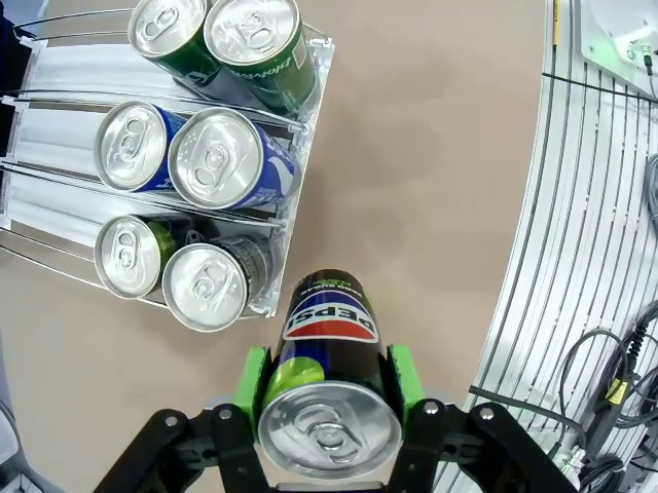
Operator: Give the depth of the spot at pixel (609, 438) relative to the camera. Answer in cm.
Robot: It's roughly 47.8 centimetres from the lens.
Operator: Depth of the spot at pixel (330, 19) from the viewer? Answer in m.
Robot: Estimated at 0.296 metres.
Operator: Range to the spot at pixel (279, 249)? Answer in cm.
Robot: Approximately 31.9 centimetres.
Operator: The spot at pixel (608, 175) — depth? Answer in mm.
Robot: It's 428 millimetres away.
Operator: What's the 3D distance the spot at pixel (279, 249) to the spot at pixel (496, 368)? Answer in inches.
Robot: I'd say 14.0 inches.
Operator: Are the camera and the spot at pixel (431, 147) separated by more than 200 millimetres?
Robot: yep
